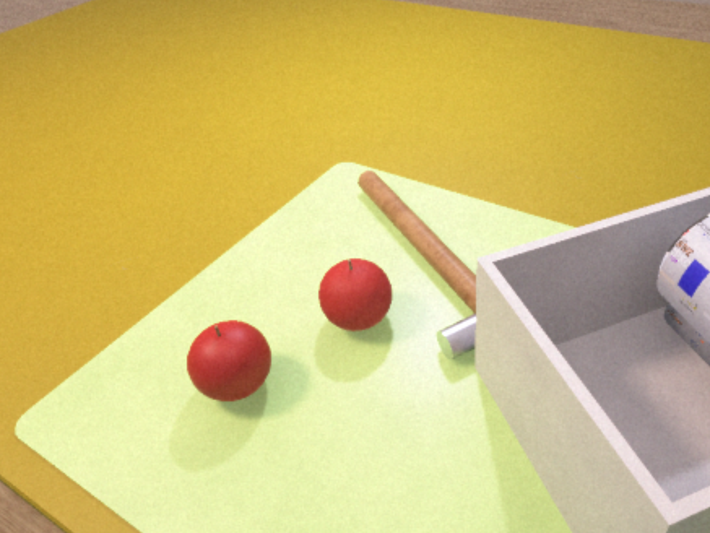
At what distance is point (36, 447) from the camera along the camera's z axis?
0.480 metres

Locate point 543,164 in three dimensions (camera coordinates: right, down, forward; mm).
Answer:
(230, -124, 688)

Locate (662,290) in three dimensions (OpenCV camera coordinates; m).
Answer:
(0.220, 0.017, 0.396)

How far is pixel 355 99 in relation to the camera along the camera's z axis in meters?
0.875

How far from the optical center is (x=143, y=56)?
109.8 cm

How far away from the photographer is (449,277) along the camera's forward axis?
53.3 centimetres

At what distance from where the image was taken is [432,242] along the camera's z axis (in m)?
0.562

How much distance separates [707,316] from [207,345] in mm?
353

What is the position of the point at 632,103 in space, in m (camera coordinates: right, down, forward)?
(0.388, -0.228, 0.775)

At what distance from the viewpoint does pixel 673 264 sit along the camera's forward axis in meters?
0.377

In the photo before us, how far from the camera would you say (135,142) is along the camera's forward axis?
33.42 inches

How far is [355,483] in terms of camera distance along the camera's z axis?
1.364 ft

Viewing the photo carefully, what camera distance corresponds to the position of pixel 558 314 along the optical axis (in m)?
0.451
